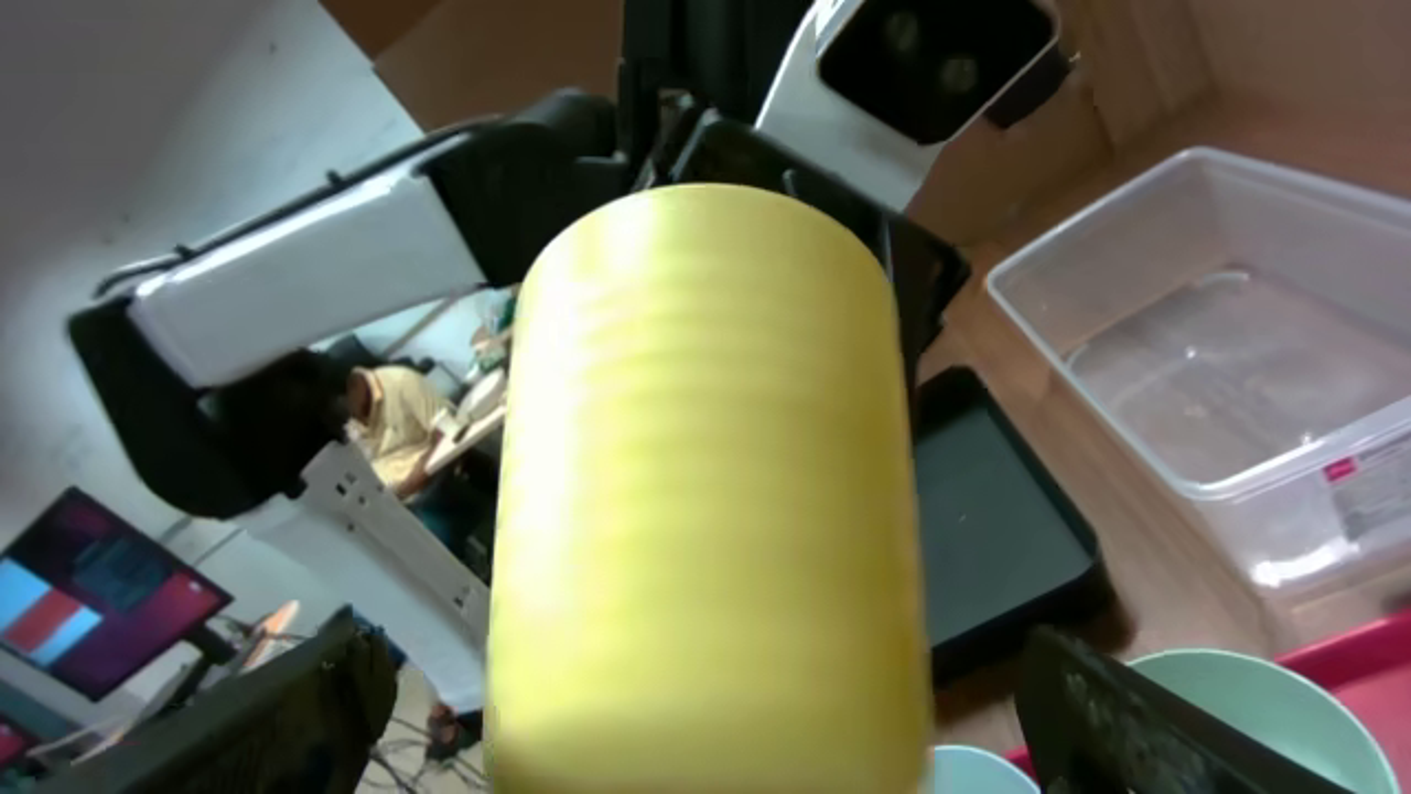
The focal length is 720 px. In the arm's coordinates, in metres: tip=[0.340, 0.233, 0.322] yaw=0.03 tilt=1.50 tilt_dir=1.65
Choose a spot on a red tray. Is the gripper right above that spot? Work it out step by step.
Red tray: at (1354, 662)
Spot straight below the gripper: (697, 657)
Gap right in the picture ≈ 0.133 m
Gap up in the picture ≈ 0.158 m
Picture right, in the arm's axes = (cos(yaw), sin(yaw)) = (cos(0.03), sin(0.03)) = (1.000, 0.030)
Picture up, in the arm's axes = (-sin(yaw), cos(yaw)) = (-0.030, 1.000)
Move = gap right * picture right + gap up * picture up = 0.133 * (1.000, 0.030) + 0.158 * (-0.030, 1.000) = (0.128, 0.162) m
New position = tip + move = (0.340, 0.233) + (0.128, 0.162) = (0.468, 0.395) m
Distance to move = sqrt(0.128^2 + 0.162^2) = 0.206 m
Lined up (within 0.02 m)? 0.206 >= 0.02, so no
